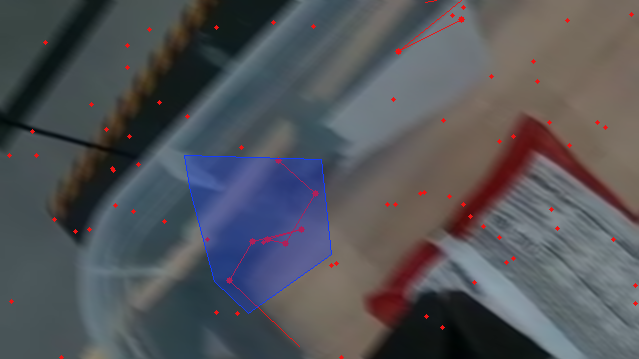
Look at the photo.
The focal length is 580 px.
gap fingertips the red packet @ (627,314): 15 cm
